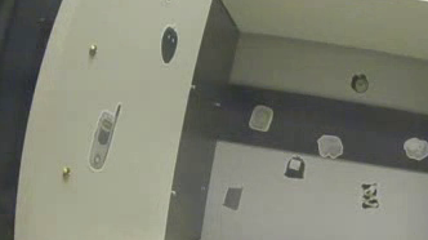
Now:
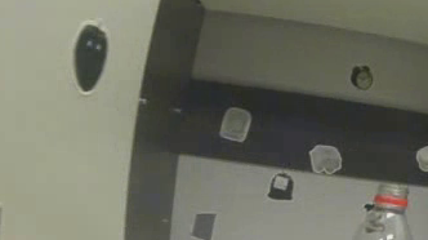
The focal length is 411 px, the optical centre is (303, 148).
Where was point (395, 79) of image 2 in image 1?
[387, 84]
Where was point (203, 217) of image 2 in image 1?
[232, 190]
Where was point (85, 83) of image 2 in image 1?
[166, 58]
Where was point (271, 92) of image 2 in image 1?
[289, 94]
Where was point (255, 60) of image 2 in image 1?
[277, 70]
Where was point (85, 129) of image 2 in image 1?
[162, 87]
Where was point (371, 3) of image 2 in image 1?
[358, 24]
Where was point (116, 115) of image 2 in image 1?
[179, 86]
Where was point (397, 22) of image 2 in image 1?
[382, 39]
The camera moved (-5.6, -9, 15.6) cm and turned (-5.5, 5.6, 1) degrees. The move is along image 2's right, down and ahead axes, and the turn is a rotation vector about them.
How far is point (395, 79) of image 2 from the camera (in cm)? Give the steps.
Match in image 1: (387, 84)
Lens distortion: too large to triangulate
Depth by eye ≈ 57.8 cm
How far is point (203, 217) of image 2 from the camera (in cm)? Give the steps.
Match in image 1: (232, 190)
Lens distortion: too large to triangulate
Depth by eye ≈ 55.3 cm
